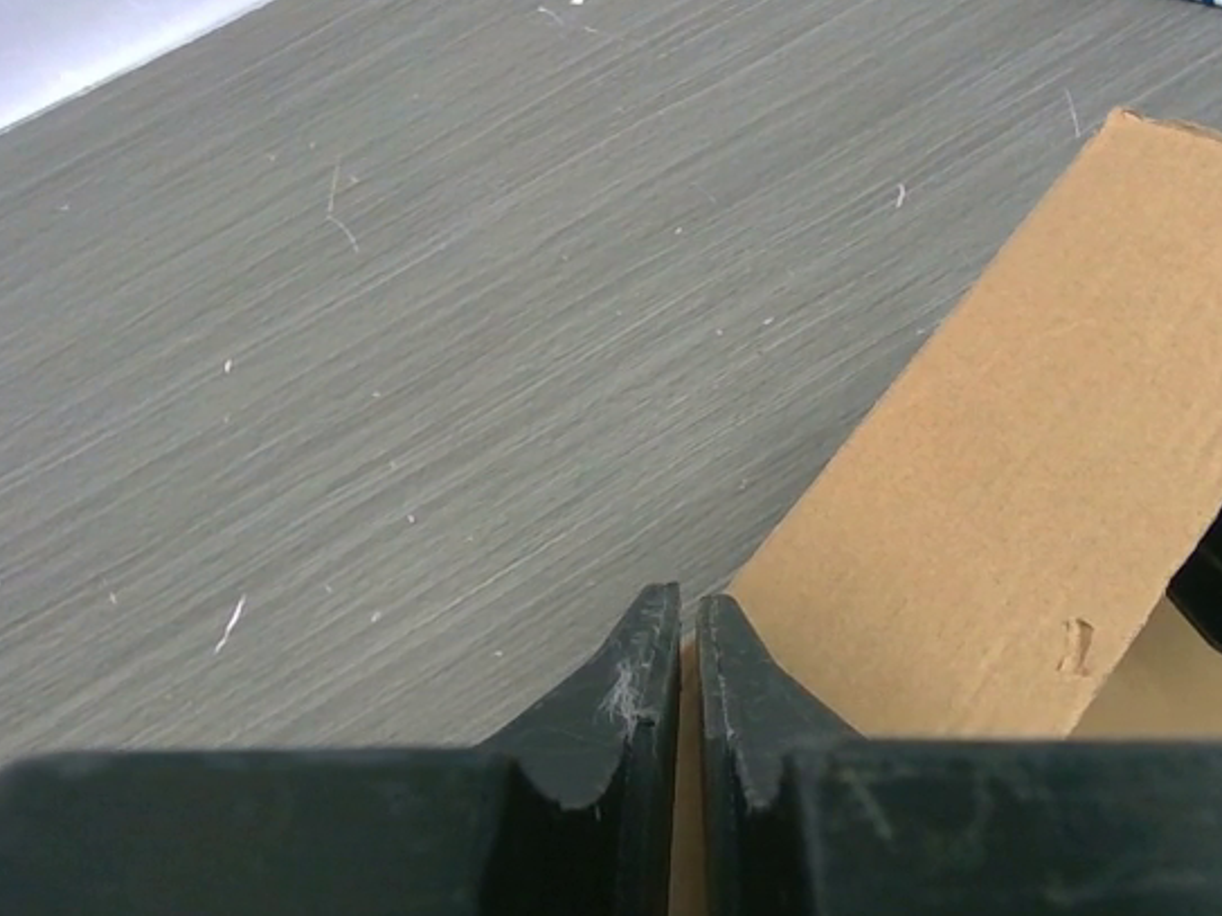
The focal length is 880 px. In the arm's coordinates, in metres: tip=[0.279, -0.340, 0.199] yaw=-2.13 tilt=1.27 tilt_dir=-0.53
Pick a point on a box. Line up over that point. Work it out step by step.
Box: at (966, 577)
Where the gripper would land: (722, 741)
Gap right in the picture: about 0.048 m
Gap up in the picture: about 0.004 m
Picture right, in the arm's axes = (cos(yaw), sin(yaw)) = (cos(-2.13), sin(-2.13)) = (-0.531, -0.848)
Picture up, in the arm's axes = (-sin(yaw), cos(yaw)) = (0.848, -0.531)
Move = gap right * picture right + gap up * picture up = 0.048 * (-0.531, -0.848) + 0.004 * (0.848, -0.531) = (-0.022, -0.043) m
New position = tip + move = (0.279, -0.340) + (-0.022, -0.043) = (0.257, -0.383) m
Length of the move = sqrt((-0.022)^2 + (-0.043)^2) = 0.048 m
Lined up already (within 0.02 m)? 0.048 >= 0.02, so no
